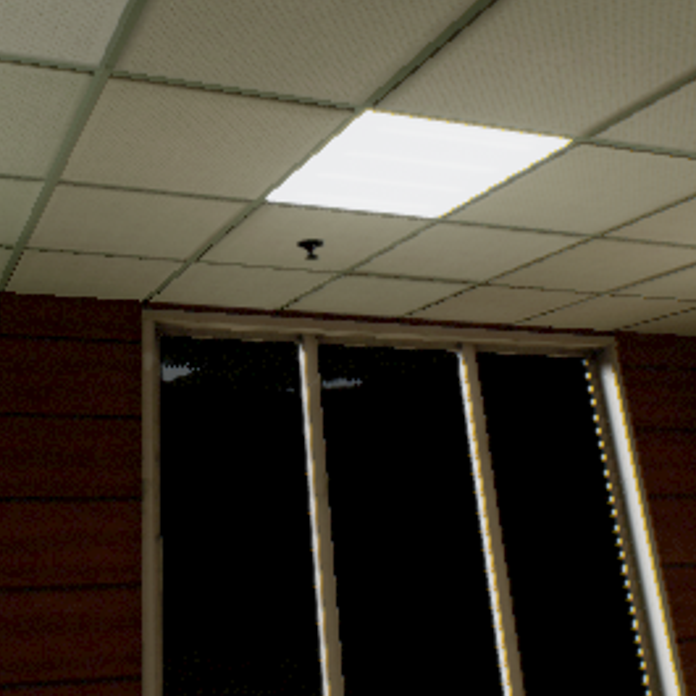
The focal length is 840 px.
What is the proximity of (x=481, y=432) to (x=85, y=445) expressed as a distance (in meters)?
3.11

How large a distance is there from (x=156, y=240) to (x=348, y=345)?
247cm

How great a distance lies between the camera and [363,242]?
4.76m

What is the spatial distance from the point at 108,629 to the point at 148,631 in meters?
0.24

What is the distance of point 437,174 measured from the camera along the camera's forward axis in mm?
3856

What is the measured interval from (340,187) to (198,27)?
1526 mm

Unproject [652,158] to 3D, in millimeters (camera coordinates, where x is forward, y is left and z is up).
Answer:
(3909, -1272, 851)

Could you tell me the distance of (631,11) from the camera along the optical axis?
8.80 ft

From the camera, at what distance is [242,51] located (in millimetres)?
2620

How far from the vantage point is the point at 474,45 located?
2.77m

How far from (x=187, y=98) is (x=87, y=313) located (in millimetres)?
2919

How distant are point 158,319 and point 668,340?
4521 millimetres

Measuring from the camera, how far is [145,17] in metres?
2.36

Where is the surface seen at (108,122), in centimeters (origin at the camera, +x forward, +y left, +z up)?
(300, 91, 86)

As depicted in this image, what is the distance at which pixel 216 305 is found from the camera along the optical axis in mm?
5953

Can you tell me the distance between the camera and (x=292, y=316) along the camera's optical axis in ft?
20.5

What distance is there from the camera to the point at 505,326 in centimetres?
716

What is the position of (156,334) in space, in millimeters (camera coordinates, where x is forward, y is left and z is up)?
(5854, 1370, 100)
